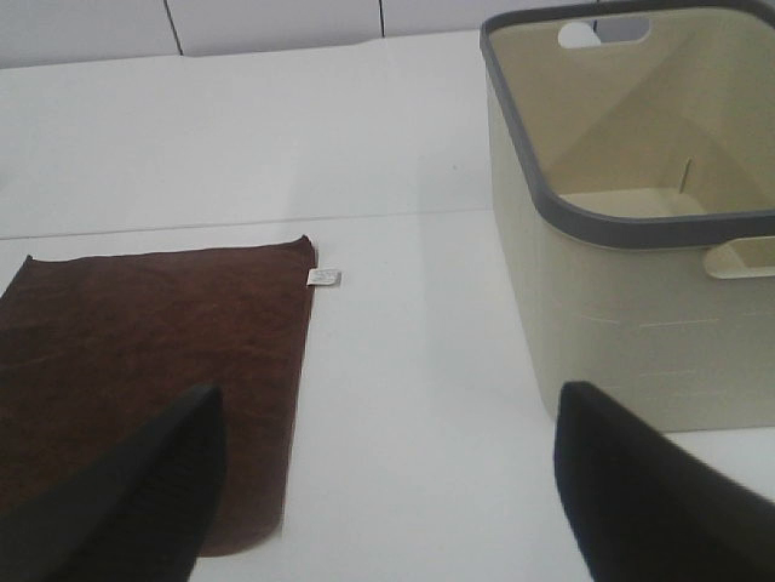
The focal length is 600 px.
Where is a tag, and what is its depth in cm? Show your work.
Position in the image: (322, 279)
Edges: (308, 277), (339, 277)
Apparent size = 339 - 308 = 31 px
Physical size: about 3.1 cm
Depth = focal length * physical size / apparent size = 600 * 3.1 / 31 = 60.0 cm
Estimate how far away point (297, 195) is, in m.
0.696
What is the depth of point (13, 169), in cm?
78.5
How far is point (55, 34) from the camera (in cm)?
101.1
